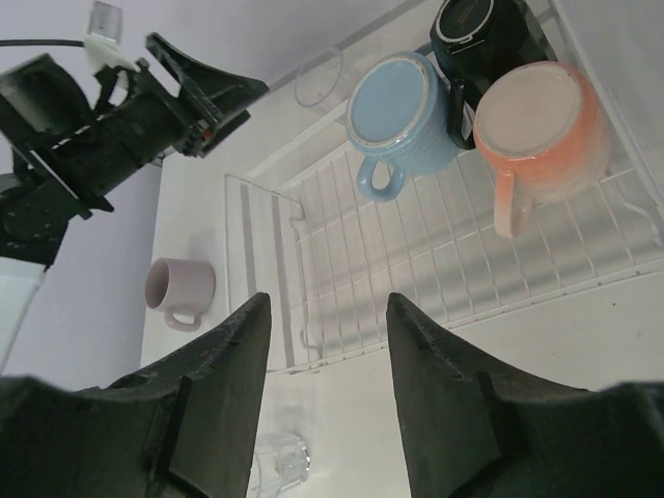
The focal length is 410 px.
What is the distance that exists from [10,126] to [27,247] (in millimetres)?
99

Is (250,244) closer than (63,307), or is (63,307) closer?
(250,244)

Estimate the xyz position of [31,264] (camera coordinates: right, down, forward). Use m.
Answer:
(-0.261, 0.013, 0.344)

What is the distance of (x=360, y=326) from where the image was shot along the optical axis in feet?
1.657

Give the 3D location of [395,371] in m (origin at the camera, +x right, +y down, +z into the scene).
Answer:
(0.019, 0.038, 0.127)

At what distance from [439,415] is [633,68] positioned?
429 millimetres

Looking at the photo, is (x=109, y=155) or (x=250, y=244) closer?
(x=109, y=155)

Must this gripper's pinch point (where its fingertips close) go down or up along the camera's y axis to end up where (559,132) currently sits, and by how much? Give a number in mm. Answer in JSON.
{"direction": "up", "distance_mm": 95}

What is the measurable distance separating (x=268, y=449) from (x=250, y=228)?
30.7 cm

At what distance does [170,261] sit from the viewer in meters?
0.687

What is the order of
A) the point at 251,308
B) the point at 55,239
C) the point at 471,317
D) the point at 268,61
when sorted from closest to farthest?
the point at 251,308
the point at 55,239
the point at 471,317
the point at 268,61

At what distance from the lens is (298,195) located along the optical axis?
2.064 ft

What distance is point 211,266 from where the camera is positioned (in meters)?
0.746

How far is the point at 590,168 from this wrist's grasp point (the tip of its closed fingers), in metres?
0.260

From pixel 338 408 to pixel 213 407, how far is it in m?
0.461

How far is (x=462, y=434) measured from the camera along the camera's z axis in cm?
6.6

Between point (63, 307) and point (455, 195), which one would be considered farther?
point (63, 307)

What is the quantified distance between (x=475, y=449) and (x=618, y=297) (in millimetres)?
355

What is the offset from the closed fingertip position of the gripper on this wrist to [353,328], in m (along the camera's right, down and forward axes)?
(0.025, 0.083, 0.362)

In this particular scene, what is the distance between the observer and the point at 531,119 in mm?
283

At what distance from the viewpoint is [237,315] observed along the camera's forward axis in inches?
4.59

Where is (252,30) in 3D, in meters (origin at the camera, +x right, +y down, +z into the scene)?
(-0.131, -0.346, 0.638)

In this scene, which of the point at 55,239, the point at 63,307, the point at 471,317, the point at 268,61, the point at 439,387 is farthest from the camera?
the point at 63,307

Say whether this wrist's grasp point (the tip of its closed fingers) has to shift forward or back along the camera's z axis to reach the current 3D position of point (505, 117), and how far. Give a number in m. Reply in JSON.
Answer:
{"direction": "forward", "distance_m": 0.148}

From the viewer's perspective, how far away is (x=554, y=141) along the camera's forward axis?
0.889 feet

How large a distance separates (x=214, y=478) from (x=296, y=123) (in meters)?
0.646

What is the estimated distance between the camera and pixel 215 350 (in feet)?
0.300
